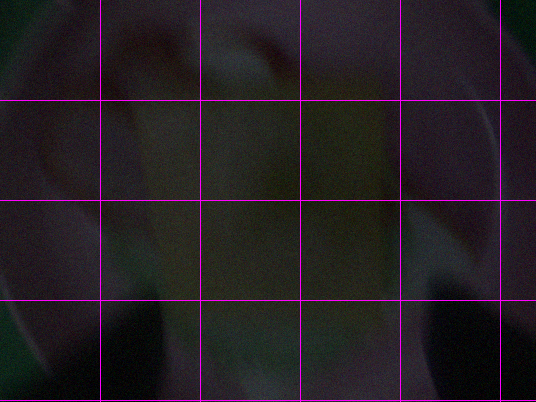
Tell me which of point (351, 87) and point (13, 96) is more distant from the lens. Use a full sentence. Of point (351, 87) and point (13, 96), the more remote from the camera is point (13, 96).
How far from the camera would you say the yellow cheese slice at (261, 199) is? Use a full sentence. Along the camera's viewing axis, the yellow cheese slice at (261, 199) is 15.8 centimetres out.
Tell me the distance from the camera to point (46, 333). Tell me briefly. Measured from the camera, point (46, 333) is 20.4 centimetres away.
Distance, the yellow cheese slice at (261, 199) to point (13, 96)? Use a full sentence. The estimated distance from point (13, 96) to the yellow cheese slice at (261, 199) is 10.0 centimetres.
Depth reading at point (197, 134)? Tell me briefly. From the lens, point (197, 134) is about 15.7 centimetres away.
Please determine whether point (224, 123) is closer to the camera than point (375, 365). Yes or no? yes
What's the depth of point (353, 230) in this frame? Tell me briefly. Judging by eye, point (353, 230) is 15.7 centimetres from the camera.
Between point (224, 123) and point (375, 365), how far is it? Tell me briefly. Straight-line distance, point (375, 365) to point (224, 123): 12.9 centimetres.
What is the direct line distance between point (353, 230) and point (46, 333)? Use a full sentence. The actual distance between point (353, 230) and point (46, 333) is close to 13.4 centimetres.
